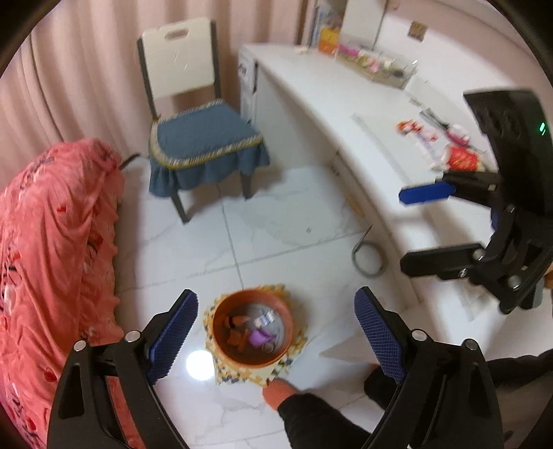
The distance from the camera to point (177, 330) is 8.5 cm.
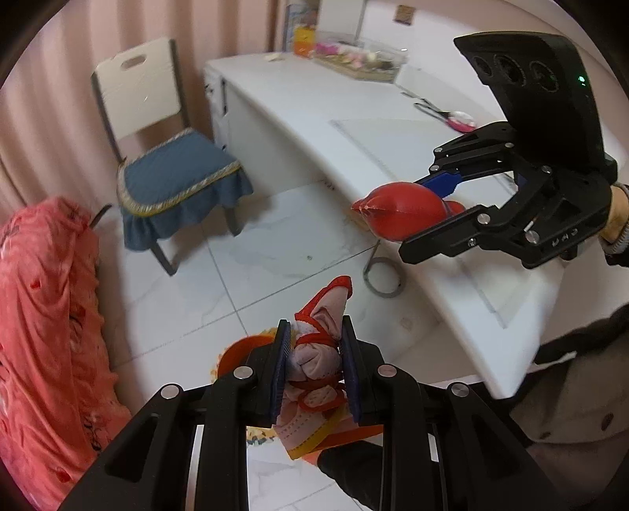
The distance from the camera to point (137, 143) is 84.4 cm.
